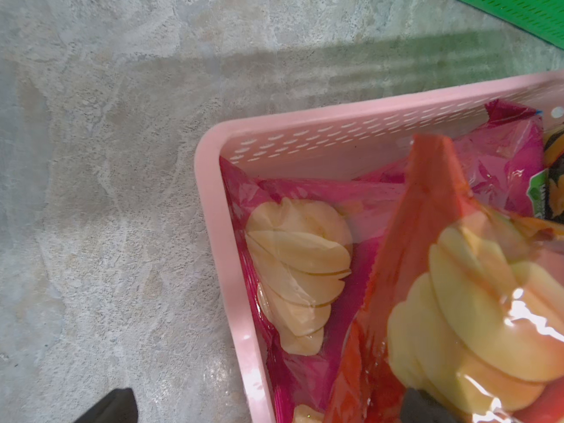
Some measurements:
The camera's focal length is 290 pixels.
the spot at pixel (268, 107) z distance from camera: 21.9 centimeters.
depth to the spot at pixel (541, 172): 19.0 centimeters.
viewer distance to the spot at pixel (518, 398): 7.7 centimeters.
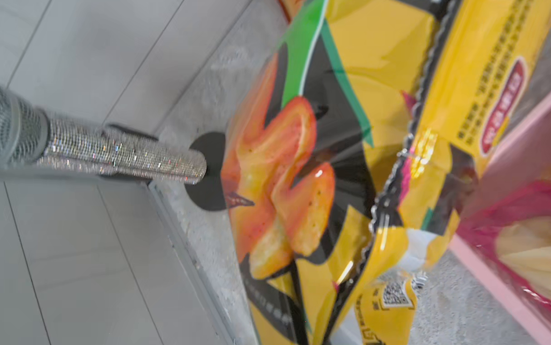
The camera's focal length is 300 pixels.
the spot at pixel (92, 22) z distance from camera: 41.7 centimeters.
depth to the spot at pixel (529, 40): 5.6 centimeters.
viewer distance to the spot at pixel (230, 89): 46.3 centimeters.
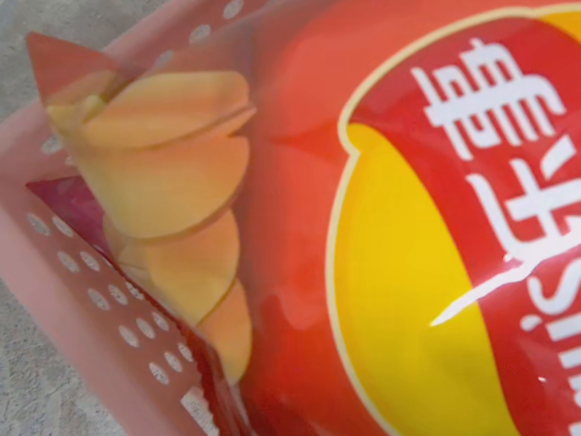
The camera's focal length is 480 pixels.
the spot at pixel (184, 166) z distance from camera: 9.1 centimeters.
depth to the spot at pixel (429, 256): 7.7 centimeters.
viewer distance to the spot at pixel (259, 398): 9.3 centimeters.
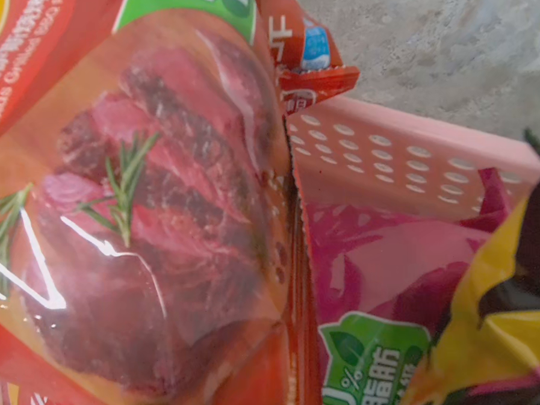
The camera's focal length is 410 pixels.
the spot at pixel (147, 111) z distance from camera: 8.6 centimeters.
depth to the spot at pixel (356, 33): 24.9 centimeters.
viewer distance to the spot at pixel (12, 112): 8.4 centimeters.
